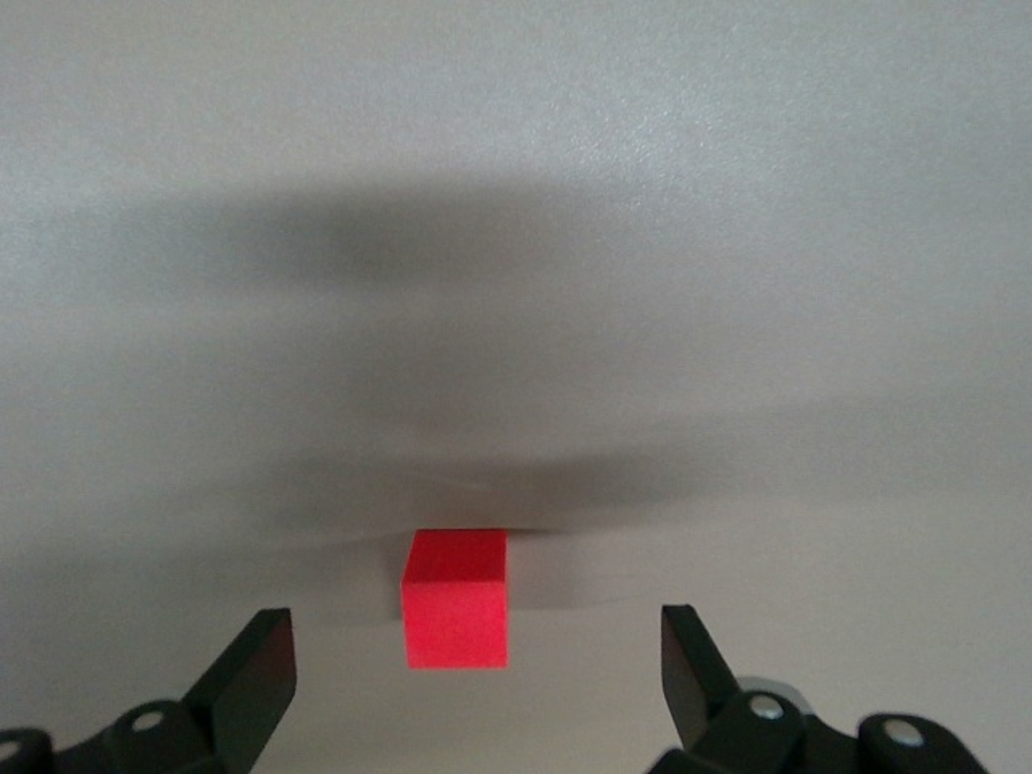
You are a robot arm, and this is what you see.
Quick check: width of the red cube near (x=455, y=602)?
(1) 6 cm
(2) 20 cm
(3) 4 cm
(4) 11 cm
3
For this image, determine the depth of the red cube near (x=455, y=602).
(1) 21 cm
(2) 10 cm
1
